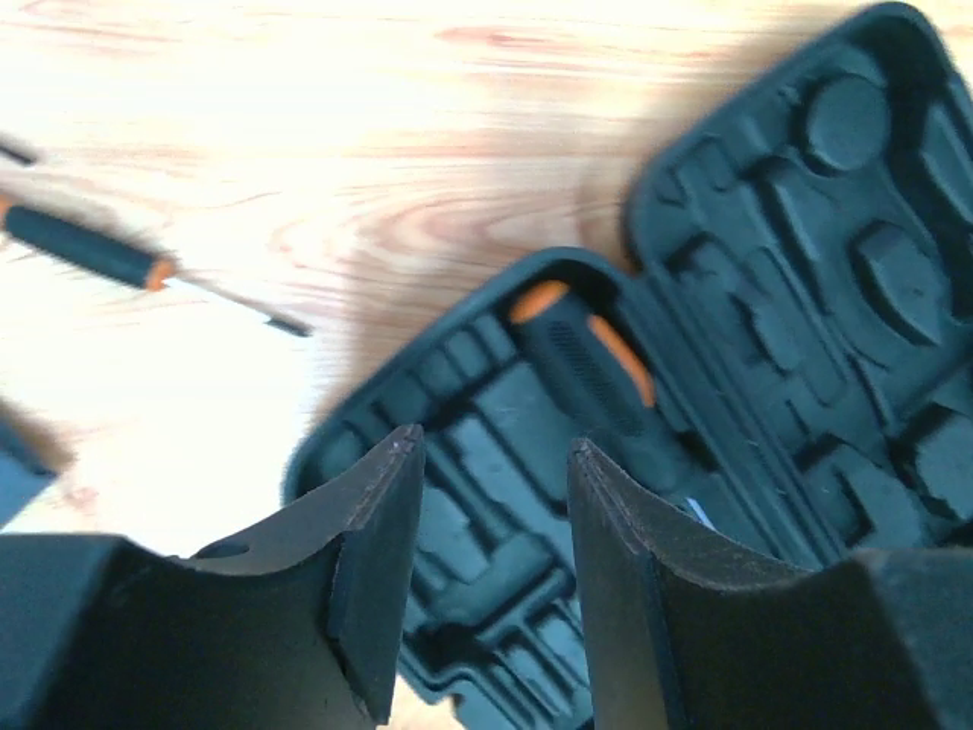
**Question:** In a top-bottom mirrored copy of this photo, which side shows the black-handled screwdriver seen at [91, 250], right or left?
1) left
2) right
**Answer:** 1

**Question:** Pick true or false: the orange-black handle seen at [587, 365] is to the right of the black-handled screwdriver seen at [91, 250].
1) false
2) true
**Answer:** 2

